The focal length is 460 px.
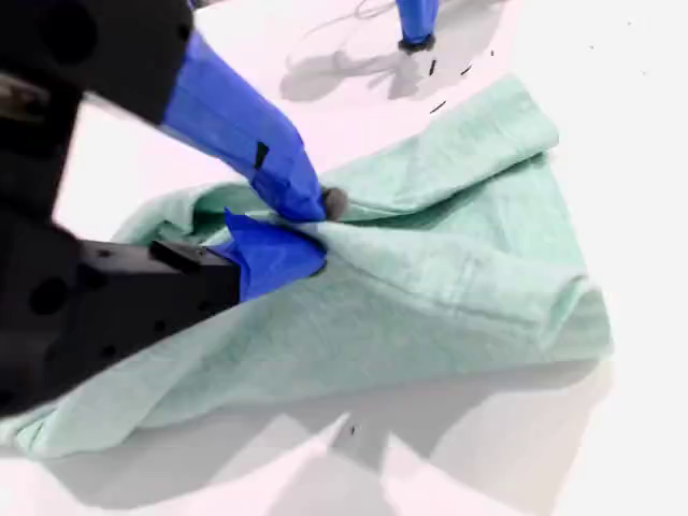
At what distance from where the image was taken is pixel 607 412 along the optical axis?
134 millimetres

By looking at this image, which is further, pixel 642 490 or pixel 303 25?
pixel 303 25

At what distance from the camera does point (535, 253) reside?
156mm

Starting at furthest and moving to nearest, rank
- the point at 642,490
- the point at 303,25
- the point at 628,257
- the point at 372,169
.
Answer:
the point at 303,25 > the point at 372,169 > the point at 628,257 > the point at 642,490

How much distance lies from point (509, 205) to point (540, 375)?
0.066m

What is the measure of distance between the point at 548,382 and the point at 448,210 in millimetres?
76

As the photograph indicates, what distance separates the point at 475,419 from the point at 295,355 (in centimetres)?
6.8

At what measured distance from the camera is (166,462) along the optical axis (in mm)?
184

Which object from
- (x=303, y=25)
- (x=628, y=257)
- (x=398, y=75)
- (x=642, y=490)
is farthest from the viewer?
(x=303, y=25)

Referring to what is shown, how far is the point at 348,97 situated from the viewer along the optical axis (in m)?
0.270

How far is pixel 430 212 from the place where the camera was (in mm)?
184

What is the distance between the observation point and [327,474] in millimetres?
156

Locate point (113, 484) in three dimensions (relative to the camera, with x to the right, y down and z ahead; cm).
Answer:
(-10.0, 10.2, 18.7)

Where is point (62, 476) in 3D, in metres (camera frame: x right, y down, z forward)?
(-0.127, 0.104, 0.198)

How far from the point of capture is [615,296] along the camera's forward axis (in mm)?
150

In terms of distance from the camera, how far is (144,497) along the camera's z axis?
0.179m

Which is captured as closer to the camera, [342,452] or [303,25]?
[342,452]

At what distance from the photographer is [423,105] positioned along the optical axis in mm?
236

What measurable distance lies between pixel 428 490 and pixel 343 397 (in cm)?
4.4

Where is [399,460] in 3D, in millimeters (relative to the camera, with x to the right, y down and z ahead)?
(10, 74, 150)

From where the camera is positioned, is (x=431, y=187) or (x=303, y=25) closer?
(x=431, y=187)

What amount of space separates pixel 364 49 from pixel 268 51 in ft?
0.337

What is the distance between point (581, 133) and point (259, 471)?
0.617ft
